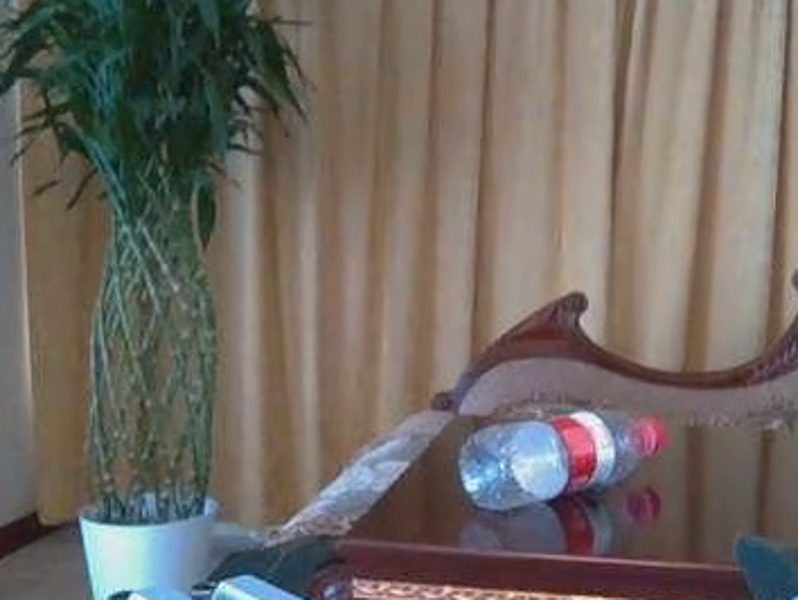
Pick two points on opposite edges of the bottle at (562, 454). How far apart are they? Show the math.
Actual size ≈ 5.9 cm
Edges: (555, 417), (570, 492)
Size in the image = sqrt((570 - 555)^2 + (492 - 417)^2) = 76 px
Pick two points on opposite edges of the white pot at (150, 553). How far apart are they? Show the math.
Actual size ≈ 28.2 cm
Edges: (86, 560), (210, 548)
Size in the image = sqrt((210 - 86)^2 + (560 - 548)^2) = 125 px
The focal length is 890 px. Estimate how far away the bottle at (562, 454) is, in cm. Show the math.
Depth = focal length * actual size / size in the image = 890 * 5.9 / 76 = 69.1 cm
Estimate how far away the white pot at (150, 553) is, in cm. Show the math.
Depth = focal length * actual size / size in the image = 890 * 28.2 / 125 = 200.8 cm
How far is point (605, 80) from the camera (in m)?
2.58
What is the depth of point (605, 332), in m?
2.65
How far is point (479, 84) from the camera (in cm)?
265.6
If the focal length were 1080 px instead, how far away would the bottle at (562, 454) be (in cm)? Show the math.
Depth = focal length * actual size / size in the image = 1080 * 5.9 / 76 = 83.8 cm
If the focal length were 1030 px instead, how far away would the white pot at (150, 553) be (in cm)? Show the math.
Depth = focal length * actual size / size in the image = 1030 * 28.2 / 125 = 232.4 cm
